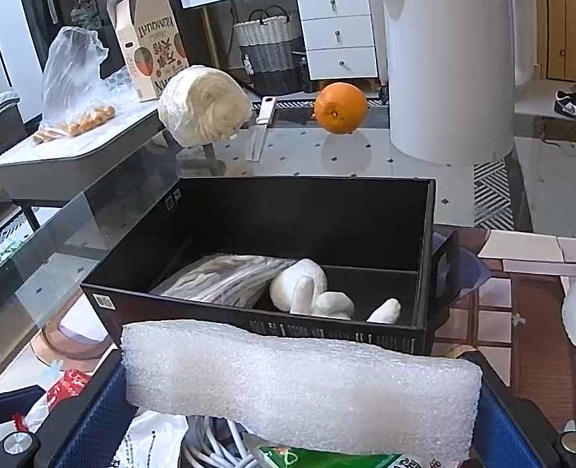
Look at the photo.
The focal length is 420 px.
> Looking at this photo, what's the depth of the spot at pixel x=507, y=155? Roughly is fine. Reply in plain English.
About 16 inches from the camera.
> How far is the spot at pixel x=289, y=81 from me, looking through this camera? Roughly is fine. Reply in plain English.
About 84 inches.
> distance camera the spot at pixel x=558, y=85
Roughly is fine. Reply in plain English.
Looks like 74 inches.
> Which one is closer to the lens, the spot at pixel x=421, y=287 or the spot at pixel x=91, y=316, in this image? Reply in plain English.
The closer one is the spot at pixel x=421, y=287.
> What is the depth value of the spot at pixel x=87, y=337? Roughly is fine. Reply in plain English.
Depth: 11 inches.
